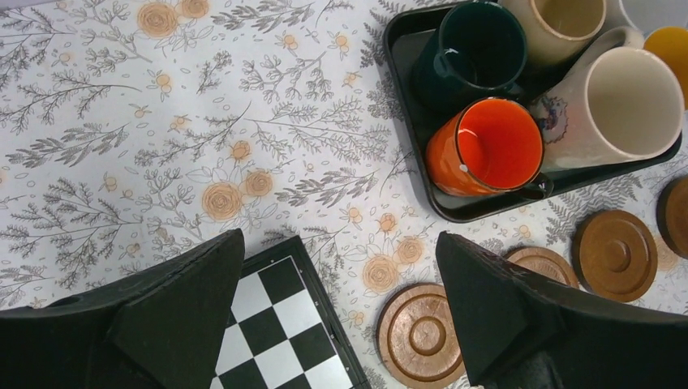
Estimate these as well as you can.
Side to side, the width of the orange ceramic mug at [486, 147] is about 10.6 cm.
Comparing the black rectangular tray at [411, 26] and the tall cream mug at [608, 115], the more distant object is the black rectangular tray.
